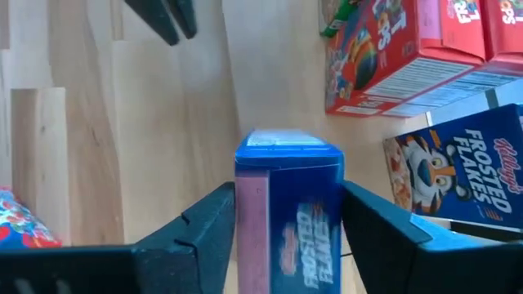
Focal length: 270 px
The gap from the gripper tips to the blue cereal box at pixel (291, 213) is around 1.5 centimeters.
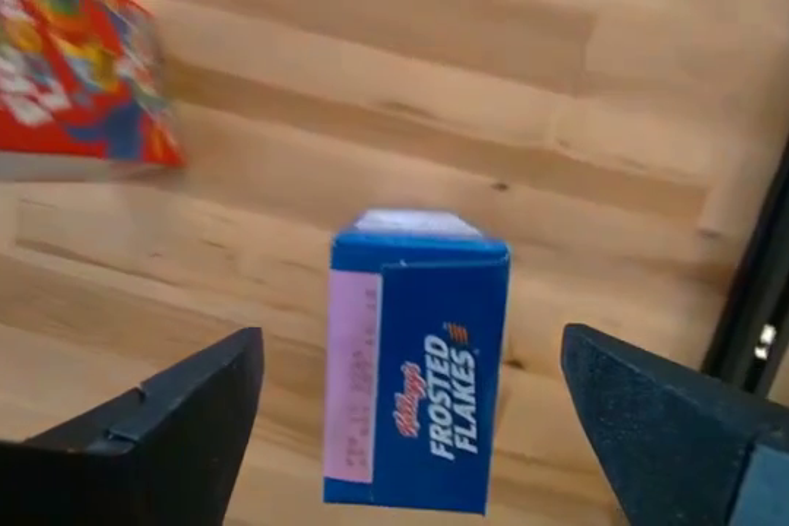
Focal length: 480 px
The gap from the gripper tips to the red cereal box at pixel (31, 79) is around 13.2 centimeters.
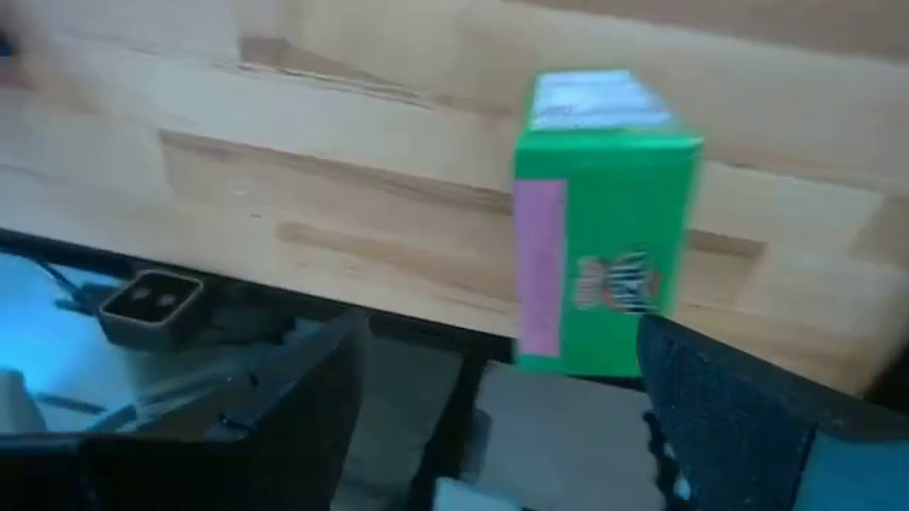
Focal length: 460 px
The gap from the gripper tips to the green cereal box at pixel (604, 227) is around 3.4 centimeters.
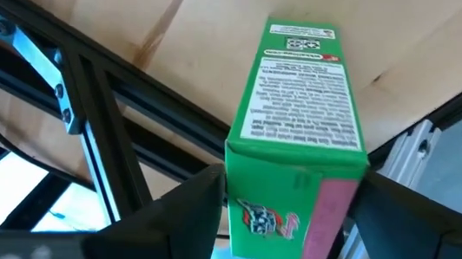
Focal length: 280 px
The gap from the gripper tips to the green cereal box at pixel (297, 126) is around 2.8 centimeters.
